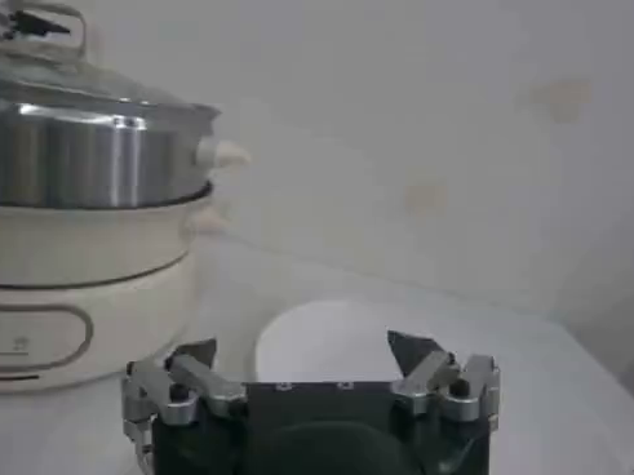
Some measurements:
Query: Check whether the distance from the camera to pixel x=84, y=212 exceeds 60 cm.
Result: Nope
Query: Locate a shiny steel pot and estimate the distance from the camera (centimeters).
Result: x=25, y=158, 23.7 cm
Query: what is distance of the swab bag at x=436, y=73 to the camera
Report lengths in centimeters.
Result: Not in view
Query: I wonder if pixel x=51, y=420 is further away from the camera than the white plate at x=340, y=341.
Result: Nope
